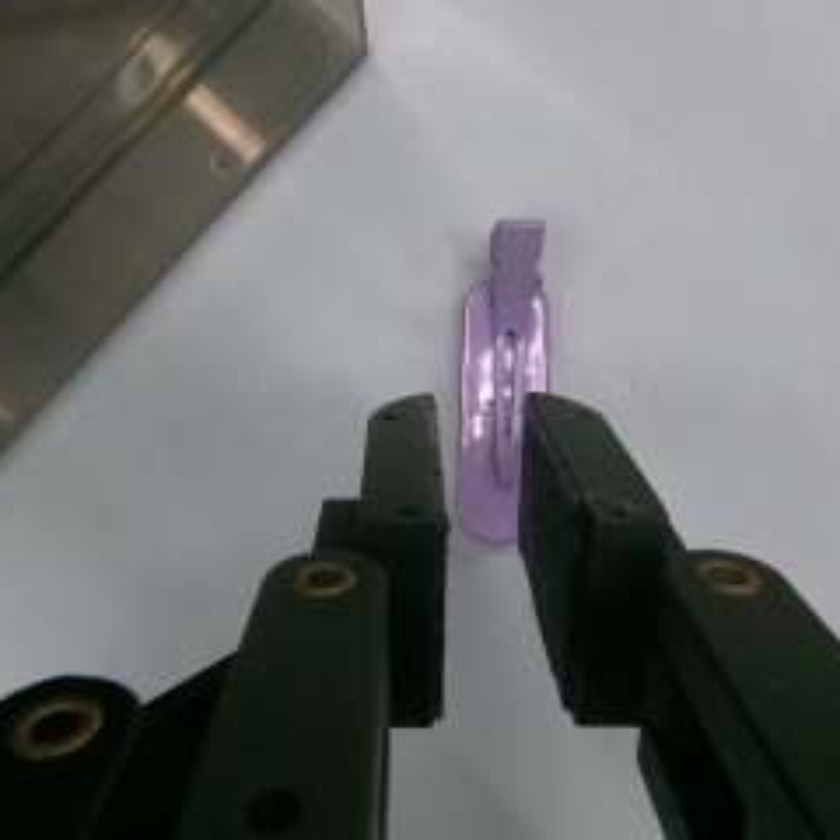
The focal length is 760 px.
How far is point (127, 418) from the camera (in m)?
0.134
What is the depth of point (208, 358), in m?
0.135
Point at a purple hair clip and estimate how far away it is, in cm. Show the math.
Location: (505, 369)
Edge pixels: (498, 544), (509, 219)
Apparent size = sqrt((509 - 498)^2 + (544 - 219)^2) = 325 px
True size ≈ 5.5 cm
Distance from the camera = focal length * true size / apparent size = 760 * 5.5 / 325 = 12.9 cm
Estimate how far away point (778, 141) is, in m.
0.137
